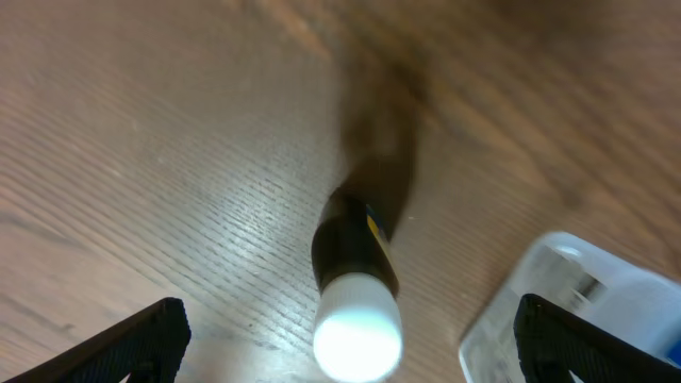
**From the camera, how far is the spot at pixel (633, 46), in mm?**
191 millimeters.

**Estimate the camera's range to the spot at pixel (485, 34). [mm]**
191 millimeters.

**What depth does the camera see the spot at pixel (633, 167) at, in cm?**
20.6 centimeters.

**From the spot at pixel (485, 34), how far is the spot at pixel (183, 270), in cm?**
23.5 centimeters.

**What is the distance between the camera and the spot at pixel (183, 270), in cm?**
22.8 centimeters.

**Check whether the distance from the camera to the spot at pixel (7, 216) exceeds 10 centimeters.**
Yes.

